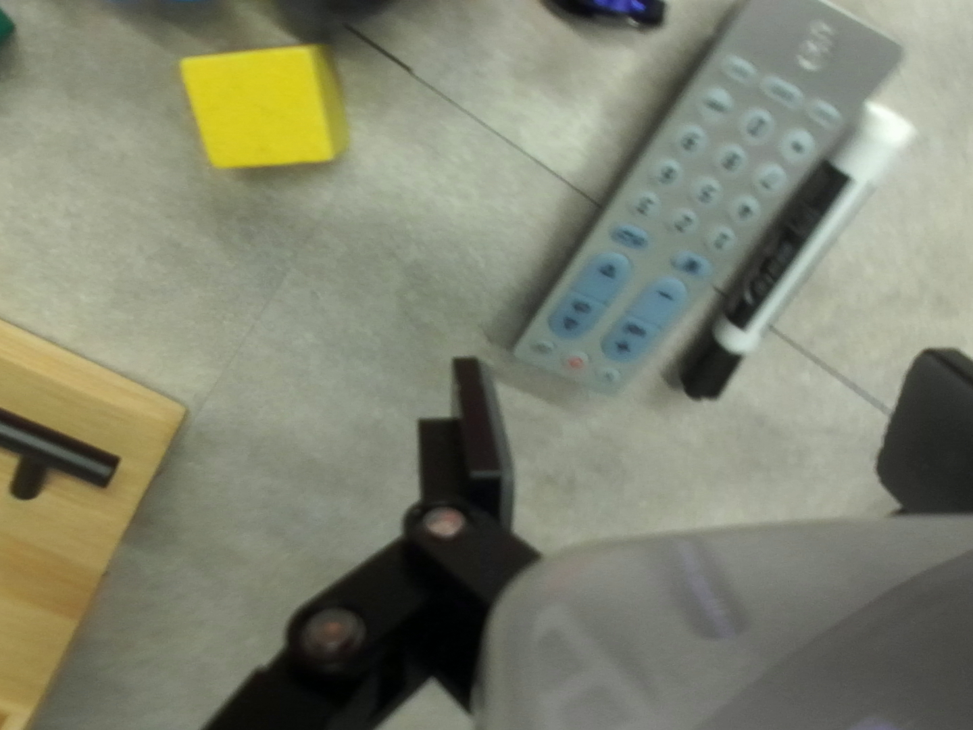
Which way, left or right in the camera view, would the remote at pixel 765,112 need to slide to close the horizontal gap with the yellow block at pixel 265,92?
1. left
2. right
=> 1. left
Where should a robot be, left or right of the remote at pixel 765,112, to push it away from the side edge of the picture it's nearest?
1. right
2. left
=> 1. right
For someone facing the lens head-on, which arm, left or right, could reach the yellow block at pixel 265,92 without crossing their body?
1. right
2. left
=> 1. right
